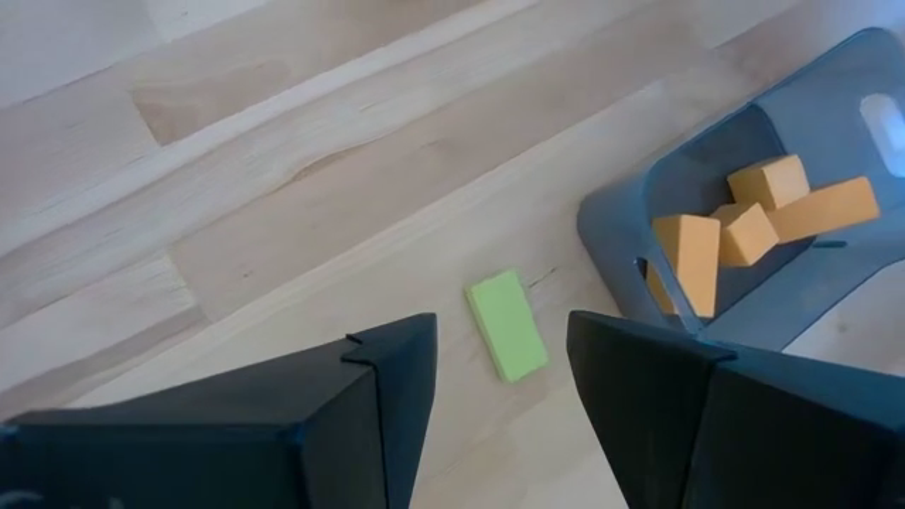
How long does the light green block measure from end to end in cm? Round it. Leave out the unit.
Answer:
6
